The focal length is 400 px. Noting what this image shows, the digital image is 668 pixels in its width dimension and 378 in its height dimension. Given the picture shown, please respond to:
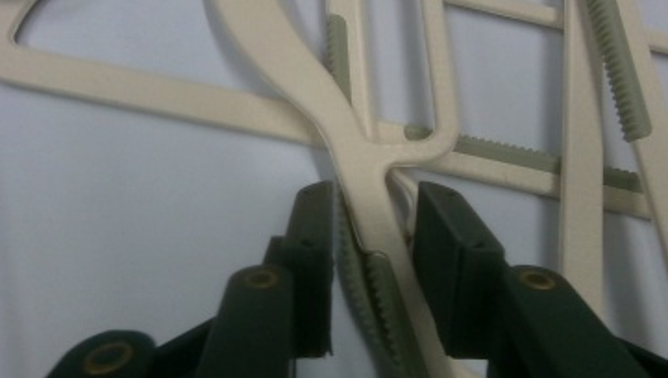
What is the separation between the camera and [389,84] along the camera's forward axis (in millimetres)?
125

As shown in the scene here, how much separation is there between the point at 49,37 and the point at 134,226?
0.068 metres

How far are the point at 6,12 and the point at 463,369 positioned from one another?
165 mm

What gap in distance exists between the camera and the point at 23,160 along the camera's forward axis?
117 mm

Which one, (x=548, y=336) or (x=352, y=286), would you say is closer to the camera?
(x=548, y=336)

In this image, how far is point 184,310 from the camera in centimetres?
10.9

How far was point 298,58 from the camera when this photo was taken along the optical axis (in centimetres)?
9.8

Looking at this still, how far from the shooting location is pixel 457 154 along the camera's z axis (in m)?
0.120

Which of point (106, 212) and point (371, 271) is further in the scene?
point (106, 212)

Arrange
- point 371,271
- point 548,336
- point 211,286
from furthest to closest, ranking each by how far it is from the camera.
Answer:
point 211,286 → point 371,271 → point 548,336

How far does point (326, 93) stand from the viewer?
0.375ft

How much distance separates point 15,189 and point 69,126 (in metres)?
0.023

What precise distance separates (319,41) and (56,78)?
0.262ft

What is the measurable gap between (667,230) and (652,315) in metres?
0.036

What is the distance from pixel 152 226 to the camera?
114mm

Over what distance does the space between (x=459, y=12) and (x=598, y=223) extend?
0.079 m

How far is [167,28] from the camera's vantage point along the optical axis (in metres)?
0.128

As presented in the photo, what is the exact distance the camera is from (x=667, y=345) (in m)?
0.110

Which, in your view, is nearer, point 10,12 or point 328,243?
point 328,243

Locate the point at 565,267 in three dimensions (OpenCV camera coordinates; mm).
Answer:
(64, 22, 111)

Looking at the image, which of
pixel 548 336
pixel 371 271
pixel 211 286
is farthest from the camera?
pixel 211 286

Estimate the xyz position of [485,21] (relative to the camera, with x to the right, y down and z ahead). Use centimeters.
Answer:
(5.0, -5.5, 13.2)

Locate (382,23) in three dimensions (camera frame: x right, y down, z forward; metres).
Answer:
(0.016, -0.054, 0.130)
